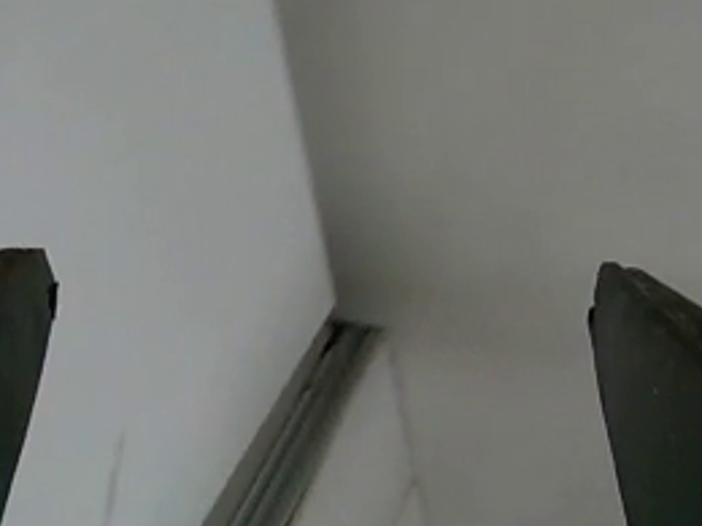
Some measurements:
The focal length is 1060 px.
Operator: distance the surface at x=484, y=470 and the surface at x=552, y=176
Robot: About 0.251 m.
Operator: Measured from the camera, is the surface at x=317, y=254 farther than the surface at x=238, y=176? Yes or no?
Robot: Yes.
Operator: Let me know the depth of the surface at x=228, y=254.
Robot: About 0.523 m.
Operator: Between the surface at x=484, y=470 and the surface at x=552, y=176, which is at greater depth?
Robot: The surface at x=484, y=470.
